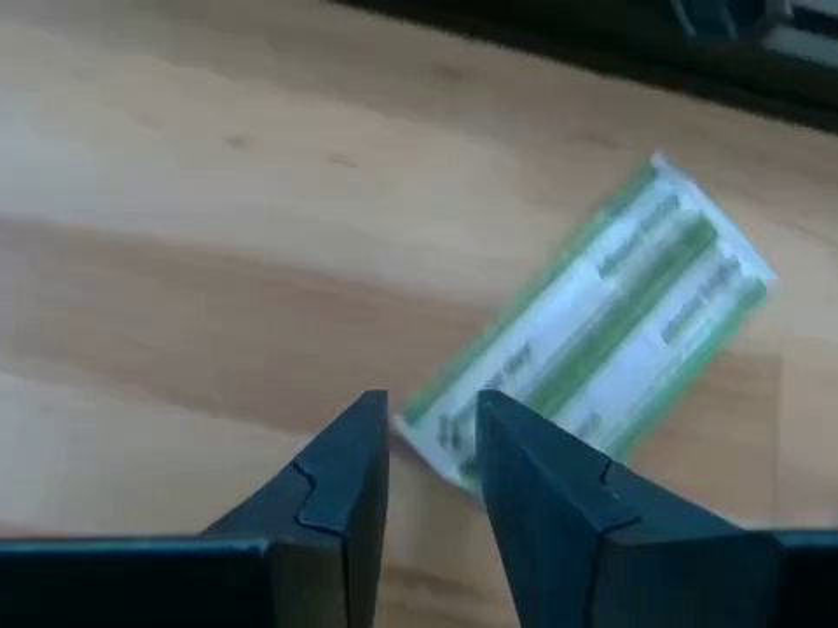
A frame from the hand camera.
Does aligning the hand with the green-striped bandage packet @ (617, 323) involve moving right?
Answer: Yes
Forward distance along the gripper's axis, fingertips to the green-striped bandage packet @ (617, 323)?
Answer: 23 millimeters
